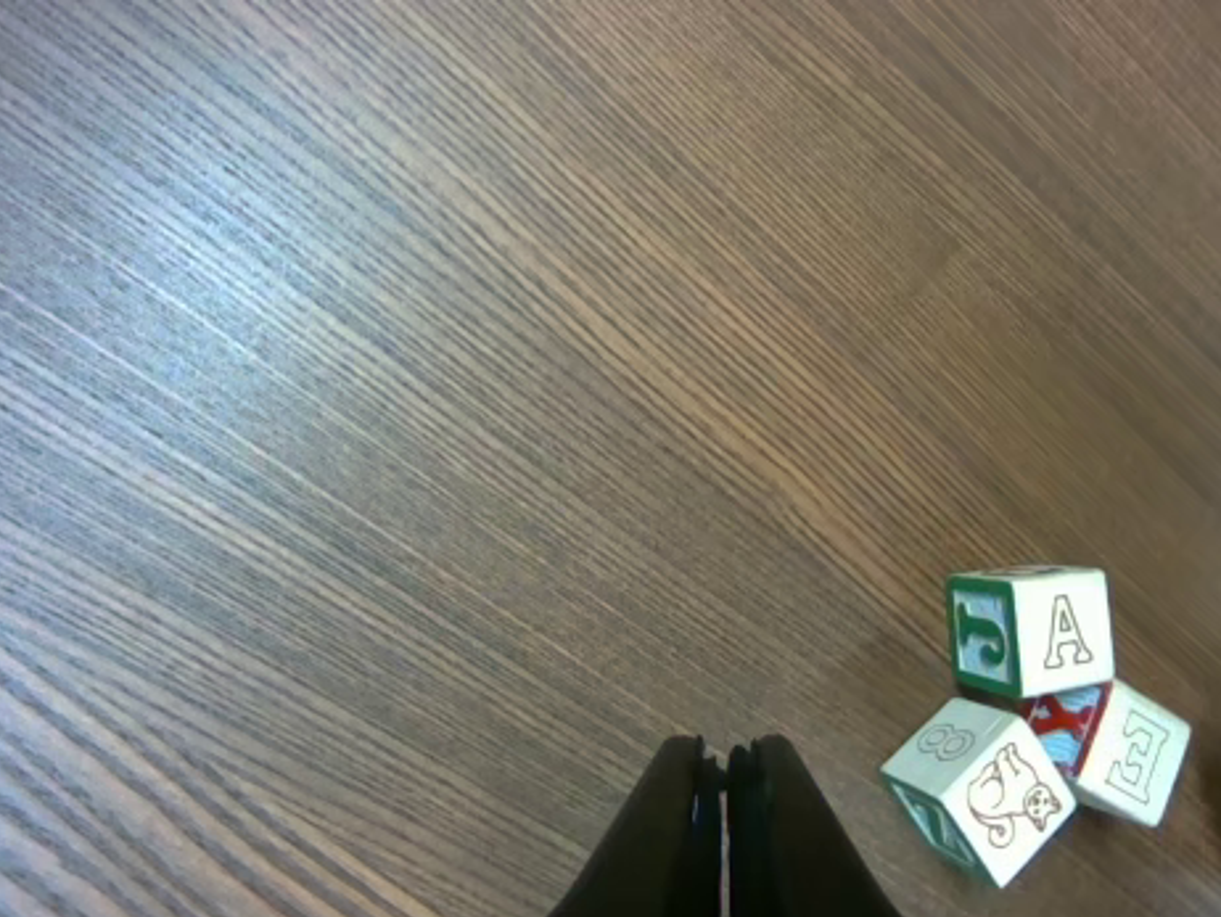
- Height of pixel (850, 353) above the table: 0mm
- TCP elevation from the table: 116mm
